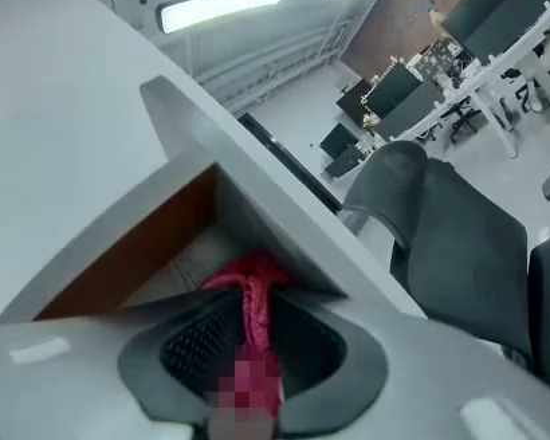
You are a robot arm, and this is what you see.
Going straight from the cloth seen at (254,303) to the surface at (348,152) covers two hundred ninety centimetres.
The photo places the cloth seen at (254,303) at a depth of eleven centimetres.
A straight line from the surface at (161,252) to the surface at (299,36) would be three hundred ninety-two centimetres long.
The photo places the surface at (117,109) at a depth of eighteen centimetres.
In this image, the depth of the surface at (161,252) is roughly twelve centimetres.
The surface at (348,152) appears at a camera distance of two hundred sixty-four centimetres.
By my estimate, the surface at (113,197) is seventeen centimetres from the camera.
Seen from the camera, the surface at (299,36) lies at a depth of two hundred fifty-four centimetres.
